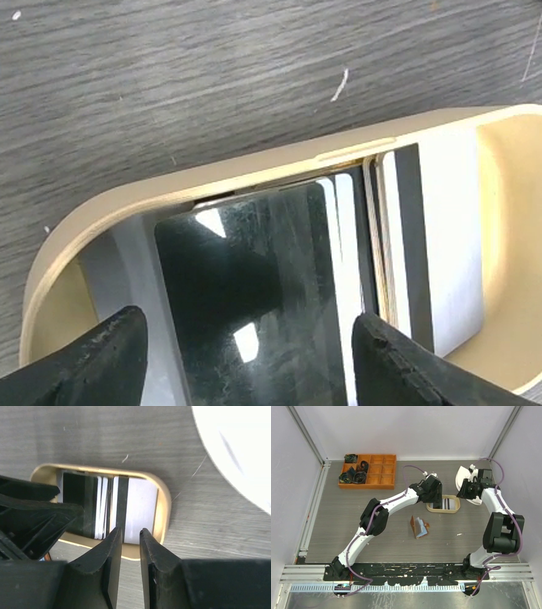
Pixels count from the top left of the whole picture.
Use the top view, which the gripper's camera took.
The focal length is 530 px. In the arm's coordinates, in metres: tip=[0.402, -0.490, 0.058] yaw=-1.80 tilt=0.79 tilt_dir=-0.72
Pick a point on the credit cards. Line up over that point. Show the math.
Credit cards: pixel (256, 303)
Going straight down, the gripper lands at: (233, 311)
Offset right in the image ~ 0.008 m
Offset up in the image ~ 0.002 m
Image right, in the arm's axes = (cos(yaw), sin(yaw)) = (cos(-1.80), sin(-1.80)) = (-0.227, -0.974)
Image up, in the arm's axes = (-sin(yaw), cos(yaw)) = (0.974, -0.227)
Move = offset right * image right + offset up * image up = 0.008 * (-0.227, -0.974) + 0.002 * (0.974, -0.227) = (0.000, -0.008) m
Target = tip + move = (0.402, -0.490) + (0.000, -0.008) = (0.402, -0.498) m
Length of the move = sqrt(0.000**2 + (-0.008)**2) = 0.008 m
Lined up before the move (within 0.02 m)? 0.008 < 0.02, so yes
